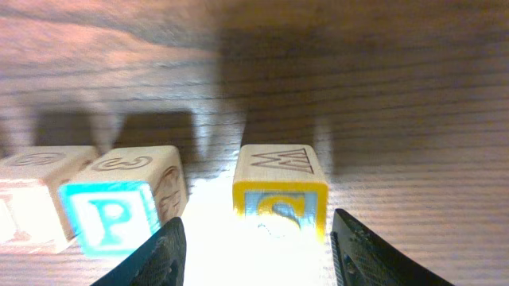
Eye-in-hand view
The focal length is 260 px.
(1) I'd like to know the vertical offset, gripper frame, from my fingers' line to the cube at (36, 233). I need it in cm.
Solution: up by 0.4 cm
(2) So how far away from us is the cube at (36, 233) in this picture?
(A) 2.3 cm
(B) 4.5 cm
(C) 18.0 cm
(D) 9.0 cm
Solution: (D)
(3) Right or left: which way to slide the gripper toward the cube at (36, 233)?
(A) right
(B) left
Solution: (B)
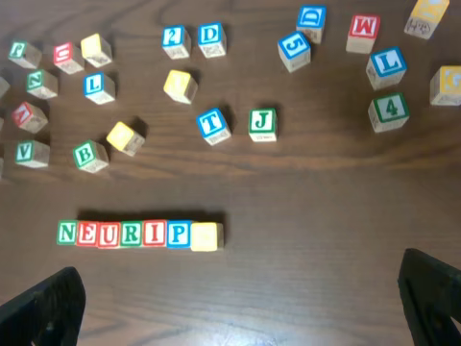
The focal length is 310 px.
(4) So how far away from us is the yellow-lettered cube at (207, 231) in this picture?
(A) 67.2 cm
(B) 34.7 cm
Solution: (B)
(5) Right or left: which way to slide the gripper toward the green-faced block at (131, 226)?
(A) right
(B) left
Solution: (B)
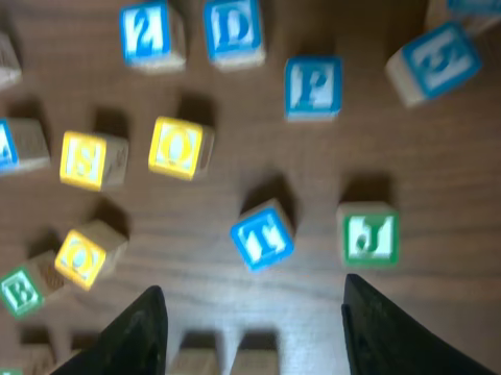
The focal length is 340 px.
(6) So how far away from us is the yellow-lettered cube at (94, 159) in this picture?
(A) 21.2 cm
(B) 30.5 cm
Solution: (A)
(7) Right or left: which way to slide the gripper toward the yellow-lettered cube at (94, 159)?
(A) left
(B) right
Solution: (A)
